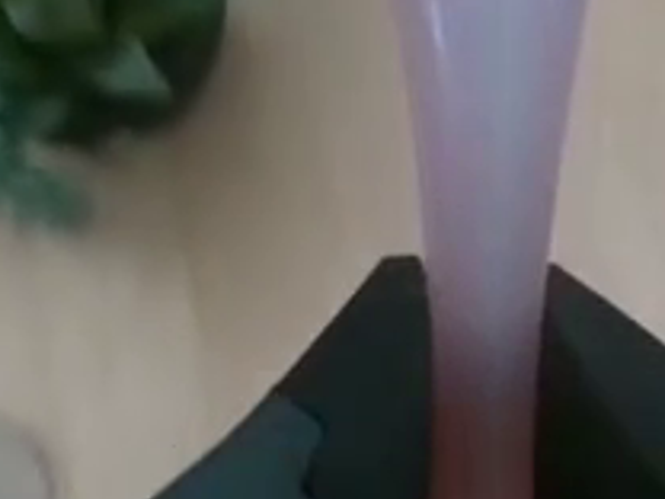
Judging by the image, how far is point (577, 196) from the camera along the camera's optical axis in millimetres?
321

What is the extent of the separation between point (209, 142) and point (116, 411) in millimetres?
94

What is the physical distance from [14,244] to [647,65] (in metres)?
0.220

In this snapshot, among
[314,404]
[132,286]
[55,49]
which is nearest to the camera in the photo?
[314,404]

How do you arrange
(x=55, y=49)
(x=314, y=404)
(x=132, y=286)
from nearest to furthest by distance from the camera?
(x=314, y=404), (x=55, y=49), (x=132, y=286)

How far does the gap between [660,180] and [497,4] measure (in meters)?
0.236

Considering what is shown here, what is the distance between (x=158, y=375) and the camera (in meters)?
0.331

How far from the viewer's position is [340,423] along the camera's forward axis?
7.2cm

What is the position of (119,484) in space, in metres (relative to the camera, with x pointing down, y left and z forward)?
(0.069, 0.063, 0.321)

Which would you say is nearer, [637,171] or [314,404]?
[314,404]

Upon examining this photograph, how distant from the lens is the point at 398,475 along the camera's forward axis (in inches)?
2.61

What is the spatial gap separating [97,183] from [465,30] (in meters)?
0.279

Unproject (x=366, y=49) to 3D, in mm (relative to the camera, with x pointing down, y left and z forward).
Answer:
(-70, -12, 358)

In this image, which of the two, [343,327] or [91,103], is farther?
[91,103]

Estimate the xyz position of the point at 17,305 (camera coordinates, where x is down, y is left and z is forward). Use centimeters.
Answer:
(1.8, 10.4, 35.1)

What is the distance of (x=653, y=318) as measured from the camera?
0.992 ft

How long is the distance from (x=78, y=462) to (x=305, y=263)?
9.1 centimetres

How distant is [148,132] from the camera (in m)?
0.363

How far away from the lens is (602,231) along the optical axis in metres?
0.316

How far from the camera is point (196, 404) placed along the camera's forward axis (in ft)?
1.065

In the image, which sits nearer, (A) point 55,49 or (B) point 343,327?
(B) point 343,327

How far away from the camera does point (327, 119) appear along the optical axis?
0.351 metres

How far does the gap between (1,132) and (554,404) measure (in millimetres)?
249
